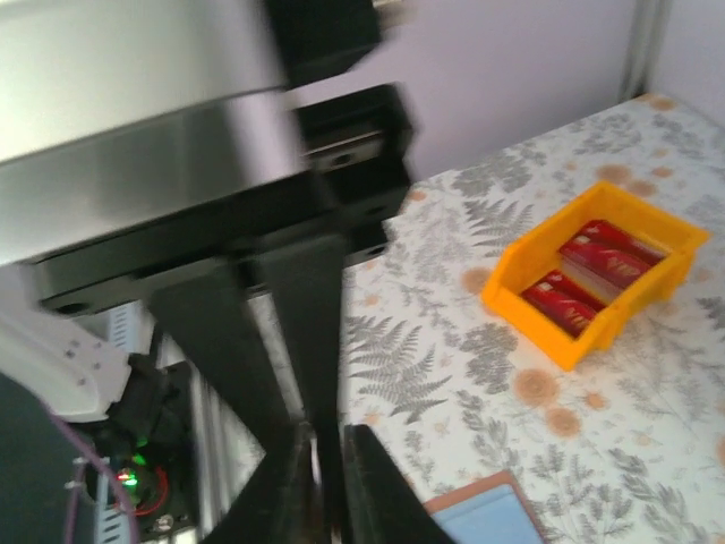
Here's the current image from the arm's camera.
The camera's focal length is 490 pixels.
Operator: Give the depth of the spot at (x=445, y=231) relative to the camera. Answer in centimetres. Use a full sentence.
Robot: The spot at (x=445, y=231) lies at roughly 65.6 centimetres from the camera.
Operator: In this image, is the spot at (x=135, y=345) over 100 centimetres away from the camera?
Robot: Nope
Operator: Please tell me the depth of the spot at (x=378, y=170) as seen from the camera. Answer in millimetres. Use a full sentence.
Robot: Relative to the camera, the spot at (x=378, y=170) sits at a depth of 134 millimetres.
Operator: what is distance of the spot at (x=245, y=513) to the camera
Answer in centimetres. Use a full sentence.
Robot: The range from the camera to the spot at (x=245, y=513) is 5.9 centimetres.
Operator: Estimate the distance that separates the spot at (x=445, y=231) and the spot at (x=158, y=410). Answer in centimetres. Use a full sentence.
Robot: In the real scene, the spot at (x=445, y=231) and the spot at (x=158, y=410) are separated by 41.2 centimetres, point to point.
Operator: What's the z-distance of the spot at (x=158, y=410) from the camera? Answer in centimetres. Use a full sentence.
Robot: Measured from the camera, the spot at (x=158, y=410) is 46.6 centimetres away.
